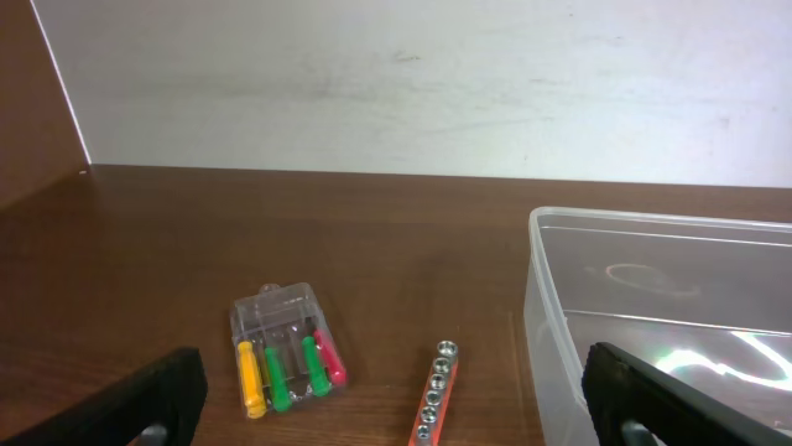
> If the camera stays put, does the container at (666, 285) need to go right or left to end up horizontally centred?
Left
> Assuming the fingertips can cover 30cm in a straight line, is the screwdriver case at (290, 364) too far for them to reach? Write 1 for yes and 0 for no.
0
> Moving the screwdriver case at (290, 364) toward the container at (666, 285): up or down, as seen in the picture?
Up
